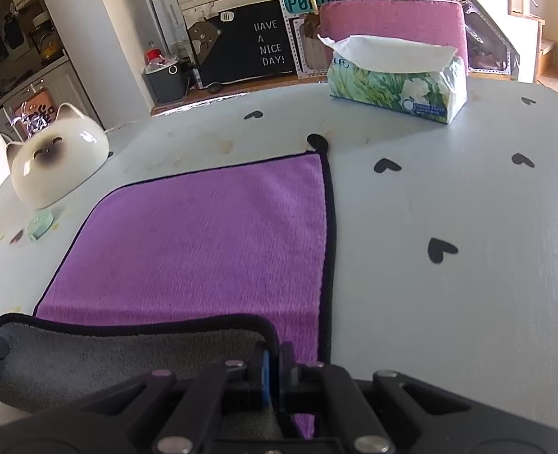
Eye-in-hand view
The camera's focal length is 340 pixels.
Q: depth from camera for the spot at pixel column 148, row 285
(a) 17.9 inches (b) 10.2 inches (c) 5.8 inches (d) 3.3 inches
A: b
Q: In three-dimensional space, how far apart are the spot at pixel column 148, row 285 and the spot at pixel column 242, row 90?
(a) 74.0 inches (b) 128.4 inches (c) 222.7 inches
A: a
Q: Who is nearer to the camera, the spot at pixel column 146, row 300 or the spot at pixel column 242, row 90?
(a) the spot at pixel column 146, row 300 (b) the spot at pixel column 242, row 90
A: a
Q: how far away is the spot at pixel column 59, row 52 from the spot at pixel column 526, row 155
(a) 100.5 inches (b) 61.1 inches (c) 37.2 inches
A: a
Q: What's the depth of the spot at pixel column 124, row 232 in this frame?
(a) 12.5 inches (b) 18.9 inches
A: a
